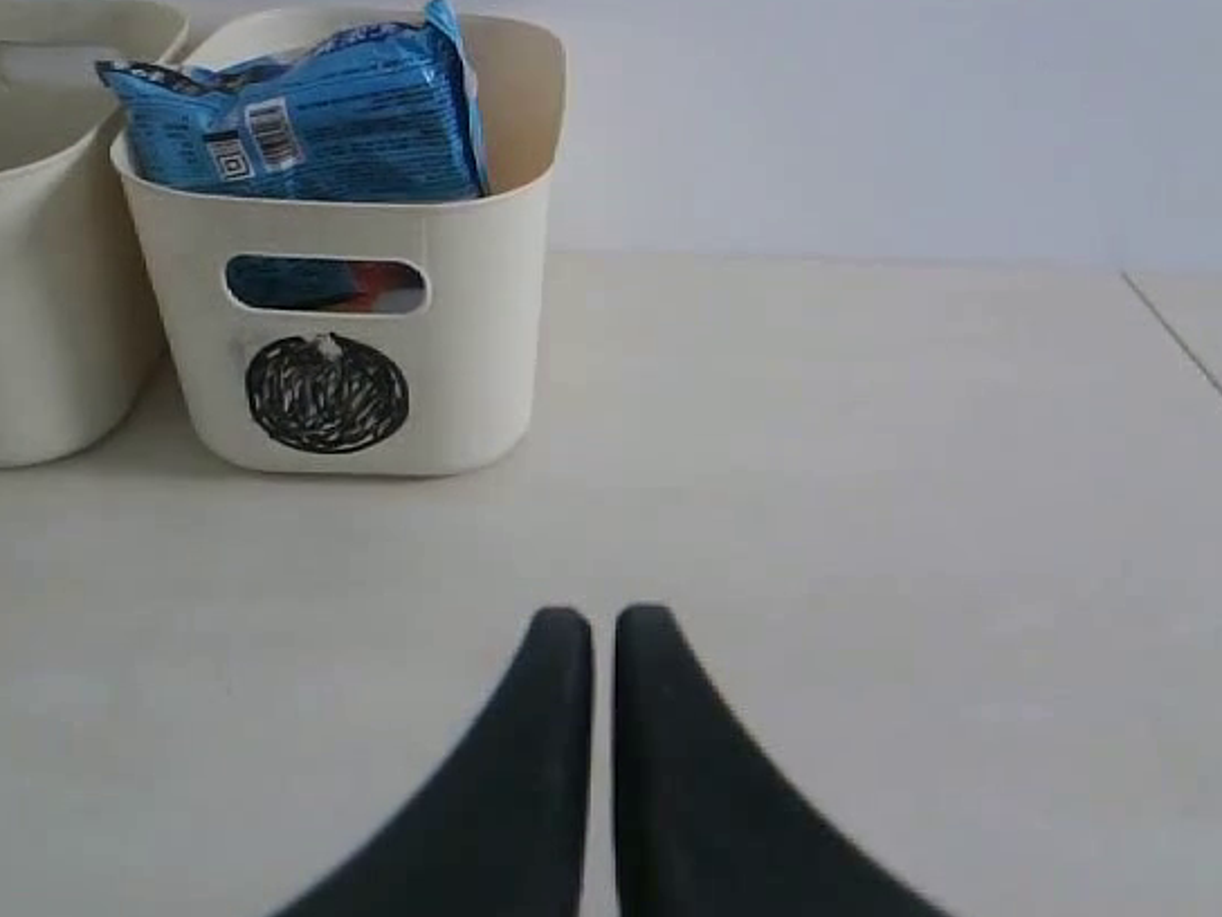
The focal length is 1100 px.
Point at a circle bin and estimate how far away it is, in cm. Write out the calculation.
Pixel: (421, 389)
Opposite edges: (168, 333), (544, 220)
Apparent size = √((544 - 168)² + (333 - 220)²) = 393 px
Real size ≈ 16.2 cm
Distance from the camera = focal length × real size / apparent size = 1100 × 16.2 / 393 = 45.3 cm
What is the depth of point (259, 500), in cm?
48.5
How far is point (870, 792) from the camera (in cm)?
37.6
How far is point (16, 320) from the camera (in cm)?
44.9
